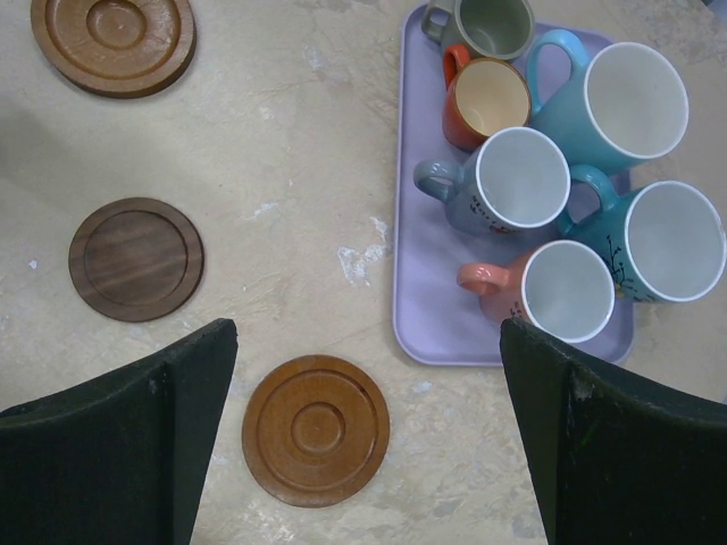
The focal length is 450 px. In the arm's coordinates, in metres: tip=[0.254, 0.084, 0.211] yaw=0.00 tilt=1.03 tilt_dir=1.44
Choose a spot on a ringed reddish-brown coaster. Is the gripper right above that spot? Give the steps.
Ringed reddish-brown coaster: pixel (316, 414)
Where the gripper would land: (316, 329)
Gap right in the image ≈ 0.001 m
Gap up in the image ≈ -0.064 m
Image right, in the arm's axes = (cos(yaw), sin(yaw)) = (cos(0.00), sin(0.00)) = (1.000, 0.000)
Image up, in the arm's axes = (-sin(yaw), cos(yaw)) = (0.000, 1.000)
Move = gap right * image right + gap up * image up = 0.001 * (1.000, 0.000) + (-0.064) * (0.000, 1.000) = (0.001, -0.064) m
Goal = tip + move = (0.254, 0.084) + (0.001, -0.064) = (0.255, 0.020) m
Length of the move = sqrt(0.001^2 + (-0.064)^2) = 0.064 m
Lined up (within 0.02 m)? 0.064 >= 0.02, so no
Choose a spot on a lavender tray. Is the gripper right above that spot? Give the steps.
Lavender tray: pixel (440, 324)
Where the gripper would land: (316, 329)
Gap right in the image ≈ 0.100 m
Gap up in the image ≈ 0.004 m
Image right, in the arm's axes = (cos(yaw), sin(yaw)) = (cos(0.00), sin(0.00)) = (1.000, 0.000)
Image up, in the arm's axes = (-sin(yaw), cos(yaw)) = (0.000, 1.000)
Move = gap right * image right + gap up * image up = 0.100 * (1.000, 0.000) + 0.004 * (0.000, 1.000) = (0.100, 0.004) m
Goal = tip + move = (0.254, 0.084) + (0.100, 0.004) = (0.354, 0.088) m
Length of the move = sqrt(0.100^2 + 0.004^2) = 0.100 m
Lined up (within 0.02 m)? 0.100 >= 0.02, so no
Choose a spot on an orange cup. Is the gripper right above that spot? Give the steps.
Orange cup: pixel (489, 95)
Where the gripper would land: (316, 329)
Gap right in the image ≈ 0.122 m
Gap up in the image ≈ 0.174 m
Image right, in the arm's axes = (cos(yaw), sin(yaw)) = (cos(0.00), sin(0.00)) = (1.000, 0.000)
Image up, in the arm's axes = (-sin(yaw), cos(yaw)) = (0.000, 1.000)
Move = gap right * image right + gap up * image up = 0.122 * (1.000, 0.000) + 0.174 * (0.000, 1.000) = (0.122, 0.174) m
Goal = tip + move = (0.254, 0.084) + (0.122, 0.174) = (0.376, 0.258) m
Length of the move = sqrt(0.122^2 + 0.174^2) = 0.213 m
Lined up (within 0.02 m)? 0.213 >= 0.02, so no
